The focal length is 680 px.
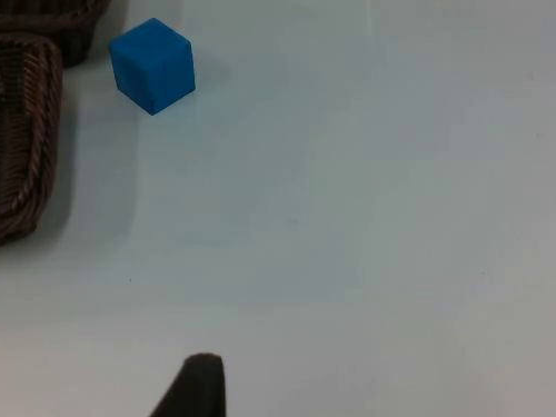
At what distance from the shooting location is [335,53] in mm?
623

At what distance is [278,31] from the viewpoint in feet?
2.114

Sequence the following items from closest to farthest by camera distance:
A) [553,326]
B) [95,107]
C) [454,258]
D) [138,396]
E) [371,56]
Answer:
[138,396] < [553,326] < [454,258] < [95,107] < [371,56]

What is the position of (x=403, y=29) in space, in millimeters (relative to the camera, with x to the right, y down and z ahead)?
(117, -169, 648)

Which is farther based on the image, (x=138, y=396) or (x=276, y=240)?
(x=276, y=240)

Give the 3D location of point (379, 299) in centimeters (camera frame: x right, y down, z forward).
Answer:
(6.7, 6.1, 45.2)

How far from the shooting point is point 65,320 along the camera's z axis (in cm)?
43.8

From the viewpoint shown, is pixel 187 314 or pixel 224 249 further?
pixel 224 249

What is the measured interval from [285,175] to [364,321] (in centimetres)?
13.9

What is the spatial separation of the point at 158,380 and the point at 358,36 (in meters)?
0.382

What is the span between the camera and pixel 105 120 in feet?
1.845

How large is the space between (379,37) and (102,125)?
0.882 feet

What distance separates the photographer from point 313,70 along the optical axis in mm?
607

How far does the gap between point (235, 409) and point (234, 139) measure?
0.231 meters

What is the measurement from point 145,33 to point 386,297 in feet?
0.951

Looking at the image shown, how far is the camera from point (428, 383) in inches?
16.32

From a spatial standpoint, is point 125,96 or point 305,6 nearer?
point 125,96

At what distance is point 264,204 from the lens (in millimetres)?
505

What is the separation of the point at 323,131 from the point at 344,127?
0.018m

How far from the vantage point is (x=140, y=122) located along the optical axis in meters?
0.561

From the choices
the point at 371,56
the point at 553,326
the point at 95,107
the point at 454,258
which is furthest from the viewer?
the point at 371,56

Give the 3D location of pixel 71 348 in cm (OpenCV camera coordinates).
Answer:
(-13.0, 8.9, 42.5)

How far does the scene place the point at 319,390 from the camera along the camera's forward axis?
40.9 cm
